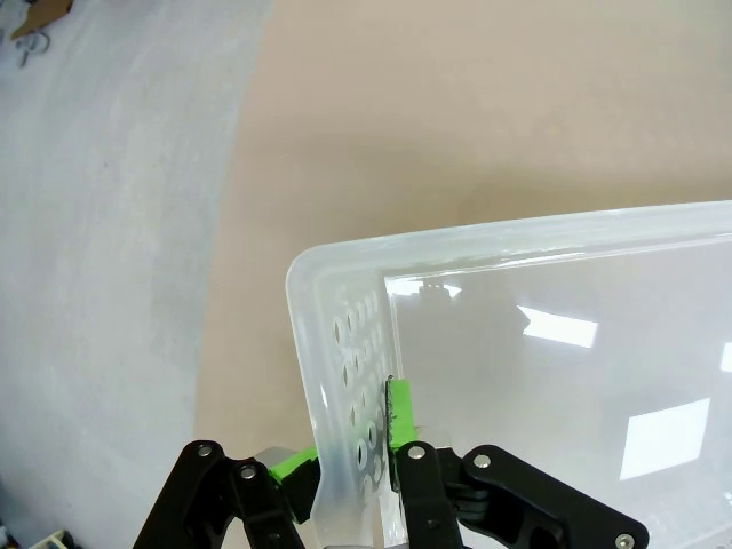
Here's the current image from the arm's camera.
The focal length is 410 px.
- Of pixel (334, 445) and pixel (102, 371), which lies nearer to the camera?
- Pixel (334, 445).
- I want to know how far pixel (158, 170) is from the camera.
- Roughly 102.1 cm.
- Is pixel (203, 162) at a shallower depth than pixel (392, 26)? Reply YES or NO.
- NO.
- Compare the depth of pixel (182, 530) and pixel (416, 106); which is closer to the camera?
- Pixel (182, 530).
